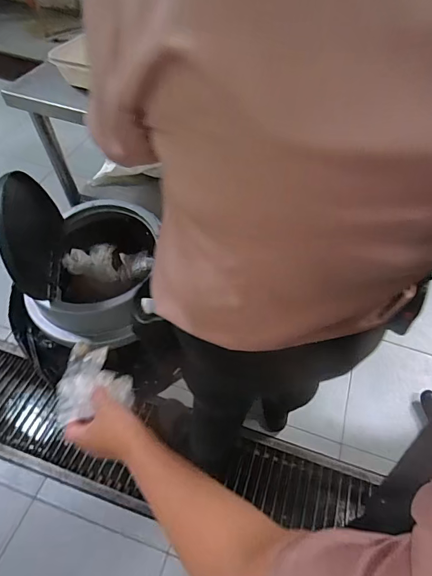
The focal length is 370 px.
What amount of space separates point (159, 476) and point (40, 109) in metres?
0.78

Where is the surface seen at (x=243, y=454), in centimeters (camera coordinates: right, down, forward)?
(9.9, 51.6, 125.6)

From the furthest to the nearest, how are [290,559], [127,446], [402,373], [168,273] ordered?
1. [402,373]
2. [127,446]
3. [168,273]
4. [290,559]

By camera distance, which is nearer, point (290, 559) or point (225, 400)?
point (290, 559)

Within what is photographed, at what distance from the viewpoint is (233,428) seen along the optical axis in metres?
1.27

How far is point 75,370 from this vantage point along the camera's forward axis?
58.5 cm

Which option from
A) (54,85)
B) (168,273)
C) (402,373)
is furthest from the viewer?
(402,373)

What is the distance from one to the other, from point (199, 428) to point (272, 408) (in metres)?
0.24

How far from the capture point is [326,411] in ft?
4.27

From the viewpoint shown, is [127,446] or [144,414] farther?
[144,414]

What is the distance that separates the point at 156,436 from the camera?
47.8 centimetres

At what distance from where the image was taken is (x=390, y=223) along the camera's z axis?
0.26 meters

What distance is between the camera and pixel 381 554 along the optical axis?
0.21m

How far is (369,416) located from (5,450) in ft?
3.80

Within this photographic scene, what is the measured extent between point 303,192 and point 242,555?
29.4 centimetres

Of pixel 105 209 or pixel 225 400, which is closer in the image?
pixel 105 209

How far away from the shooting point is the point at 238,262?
0.32m

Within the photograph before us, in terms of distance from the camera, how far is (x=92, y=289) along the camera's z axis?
1.06 m

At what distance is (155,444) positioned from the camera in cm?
46.8

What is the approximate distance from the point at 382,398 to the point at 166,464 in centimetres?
112.1

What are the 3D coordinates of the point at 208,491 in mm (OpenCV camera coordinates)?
(-3, 199, 404)

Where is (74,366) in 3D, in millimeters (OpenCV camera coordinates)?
(-201, 108, 589)

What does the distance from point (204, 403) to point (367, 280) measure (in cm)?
103.3
